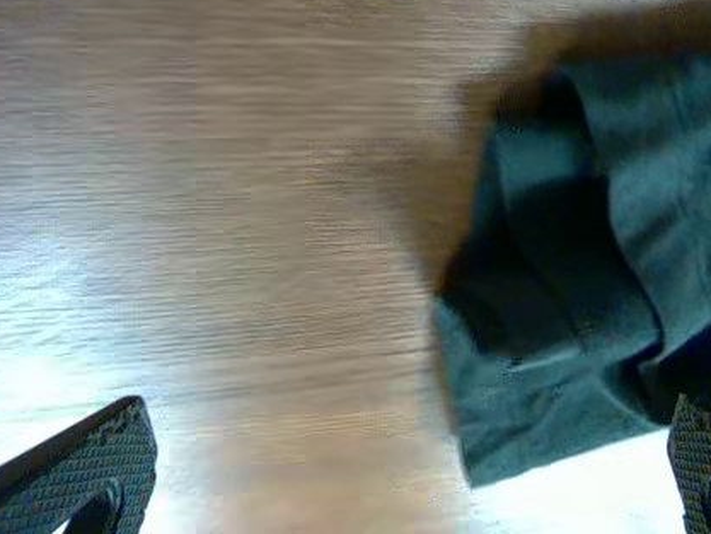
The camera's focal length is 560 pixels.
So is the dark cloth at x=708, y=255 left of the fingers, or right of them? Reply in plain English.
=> The side of the gripper that the dark cloth at x=708, y=255 is on is the right.
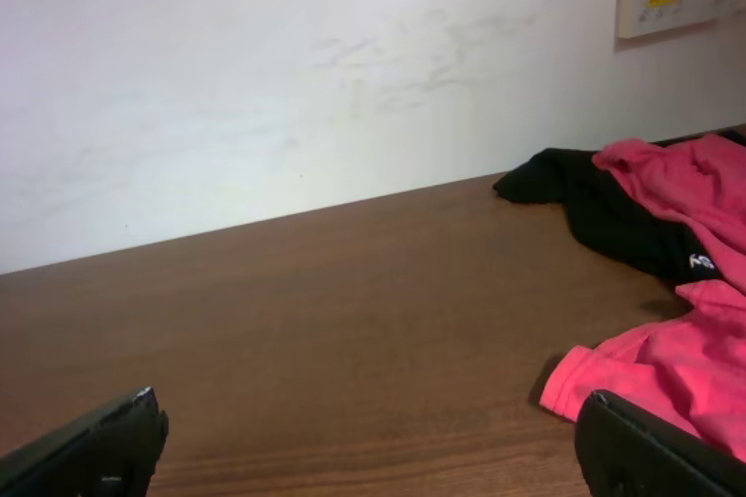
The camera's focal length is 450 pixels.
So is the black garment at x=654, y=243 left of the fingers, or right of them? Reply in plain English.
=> The side of the gripper that the black garment at x=654, y=243 is on is the right.
